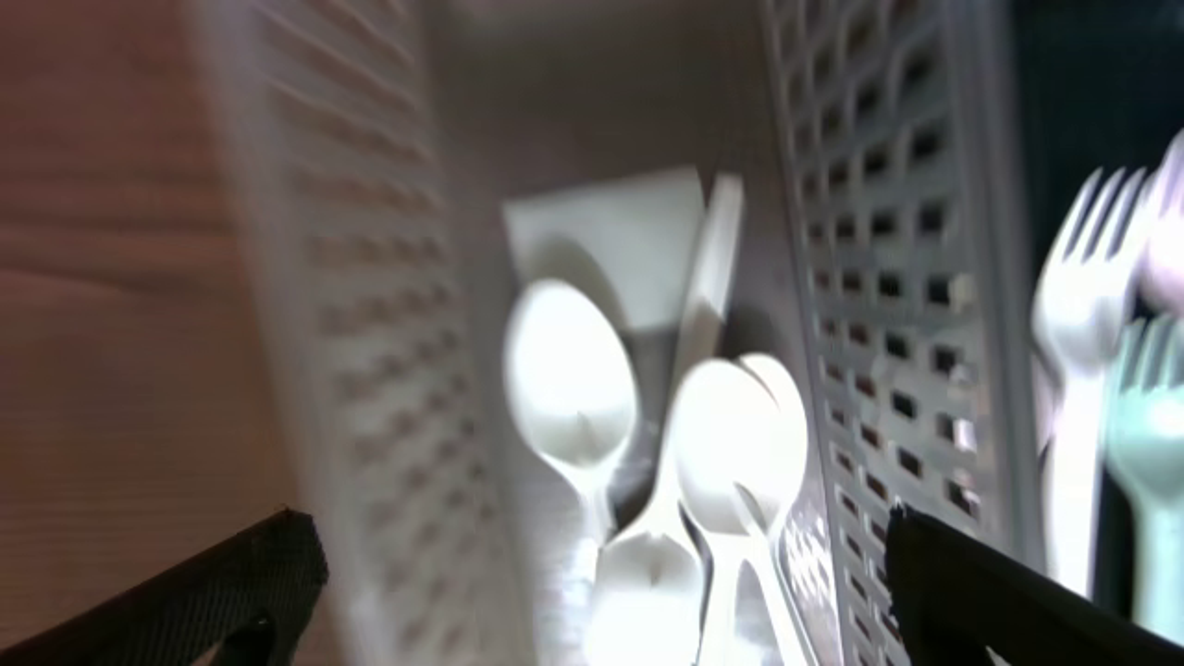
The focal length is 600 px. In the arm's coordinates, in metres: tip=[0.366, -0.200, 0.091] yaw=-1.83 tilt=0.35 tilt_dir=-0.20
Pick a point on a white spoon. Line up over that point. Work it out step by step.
White spoon: pixel (568, 372)
Spot straight below the gripper: (599, 405)
Error right in the picture ≈ -0.010 m
Error up in the picture ≈ 0.010 m
Picture right, in the arm's axes = (cos(yaw), sin(yaw)) = (cos(-1.83), sin(-1.83)) = (-0.256, -0.967)
Picture up, in the arm's axes = (-sin(yaw), cos(yaw)) = (0.967, -0.256)
Move = error right · picture right + error up · picture up = -0.010 · (-0.256, -0.967) + 0.010 · (0.967, -0.256) = (0.012, 0.007) m
Goal = tip + move = (0.366, -0.200) + (0.012, 0.007) = (0.378, -0.193) m
Distance to move = √(0.012² + 0.007²) = 0.014 m
Lined up already (within 0.02 m)? 0.014 < 0.02, so yes
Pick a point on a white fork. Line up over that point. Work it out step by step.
White fork: pixel (1083, 304)
Spot straight below the gripper: (599, 405)
Error right in the picture ≈ 0.143 m
Error up in the picture ≈ 0.035 m
Picture right, in the arm's axes = (cos(yaw), sin(yaw)) = (cos(-1.83), sin(-1.83)) = (-0.256, -0.967)
Picture up, in the arm's axes = (-sin(yaw), cos(yaw)) = (0.967, -0.256)
Move = error right · picture right + error up · picture up = 0.143 · (-0.256, -0.967) + 0.035 · (0.967, -0.256) = (-0.003, -0.147) m
Goal = tip + move = (0.366, -0.200) + (-0.003, -0.147) = (0.363, -0.347) m
Distance to move = √((-0.003)² + (-0.147)²) = 0.147 m
Lined up already (within 0.02 m)? 0.147 ≥ 0.02, so no
